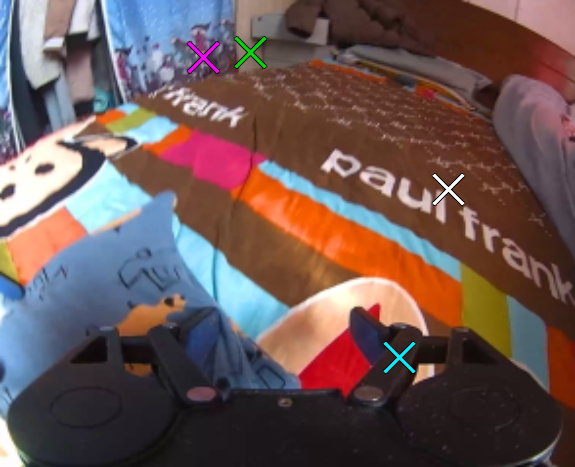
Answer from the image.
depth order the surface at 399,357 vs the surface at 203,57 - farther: The surface at 203,57
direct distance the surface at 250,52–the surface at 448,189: 1348 mm
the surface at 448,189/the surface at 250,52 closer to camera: The surface at 448,189
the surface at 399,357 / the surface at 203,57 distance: 1212 mm
